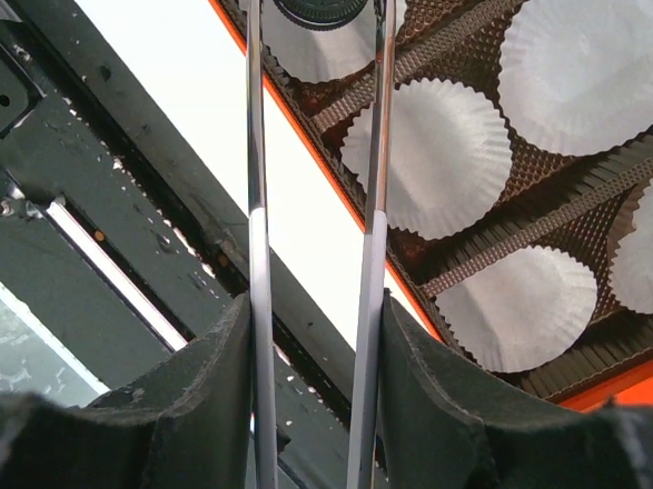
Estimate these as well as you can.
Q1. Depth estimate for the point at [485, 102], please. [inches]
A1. Around 9.5 in.

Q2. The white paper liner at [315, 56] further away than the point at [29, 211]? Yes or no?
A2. no

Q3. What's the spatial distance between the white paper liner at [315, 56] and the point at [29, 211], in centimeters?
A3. About 19.5 cm, straight-line.

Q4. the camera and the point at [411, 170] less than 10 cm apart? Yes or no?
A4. no

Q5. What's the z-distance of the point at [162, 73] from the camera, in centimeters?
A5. I'd say 26.4 cm.

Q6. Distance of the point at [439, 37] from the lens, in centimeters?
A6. Somewhere near 21.3 cm.

